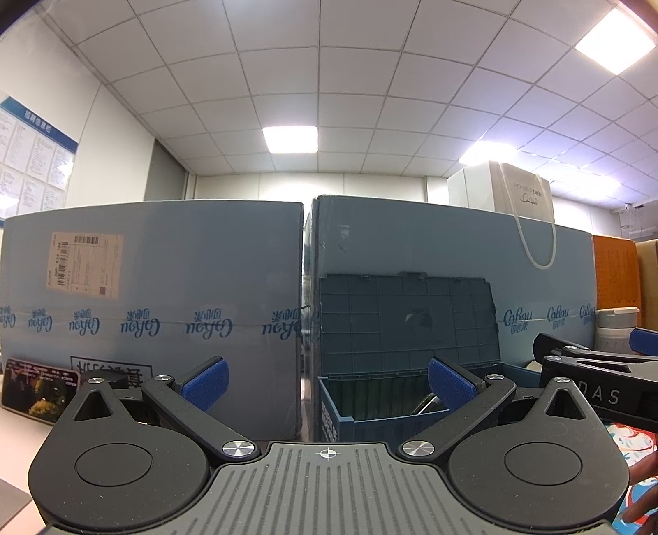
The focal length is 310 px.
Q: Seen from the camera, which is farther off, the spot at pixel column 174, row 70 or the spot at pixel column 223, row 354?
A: the spot at pixel column 174, row 70
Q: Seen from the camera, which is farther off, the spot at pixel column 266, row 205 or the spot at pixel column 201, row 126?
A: the spot at pixel column 201, row 126
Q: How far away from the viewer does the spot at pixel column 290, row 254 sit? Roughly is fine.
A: about 329 mm
